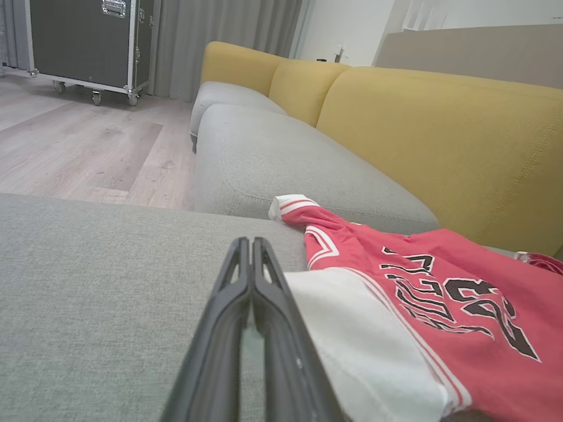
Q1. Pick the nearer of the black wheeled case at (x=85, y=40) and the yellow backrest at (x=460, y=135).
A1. The yellow backrest is the nearer one.

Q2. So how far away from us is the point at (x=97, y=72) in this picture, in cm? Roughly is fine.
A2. About 198 cm from the camera.

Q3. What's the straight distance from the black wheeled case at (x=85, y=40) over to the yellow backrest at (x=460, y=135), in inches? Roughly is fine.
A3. It comes to 93 in.

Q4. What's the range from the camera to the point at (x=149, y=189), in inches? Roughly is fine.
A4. Its depth is about 45 in.

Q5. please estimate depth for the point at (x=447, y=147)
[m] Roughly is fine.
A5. Maybe 0.81 m.

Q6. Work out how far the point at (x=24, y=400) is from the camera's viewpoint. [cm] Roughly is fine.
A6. Approximately 12 cm.

